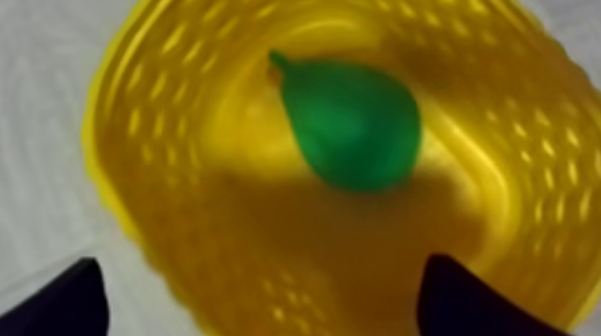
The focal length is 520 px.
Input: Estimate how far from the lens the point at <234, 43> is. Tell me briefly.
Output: 29.0 centimetres.
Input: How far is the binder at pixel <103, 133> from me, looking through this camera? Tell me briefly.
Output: I don't see the binder anywhere in the frame.
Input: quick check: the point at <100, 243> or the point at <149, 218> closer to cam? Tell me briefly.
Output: It looks like the point at <149, 218> is nearer.
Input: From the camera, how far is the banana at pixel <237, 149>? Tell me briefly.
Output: The camera can't see the banana from here.
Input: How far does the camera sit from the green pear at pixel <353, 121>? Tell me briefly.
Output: Somewhere near 26.5 centimetres.
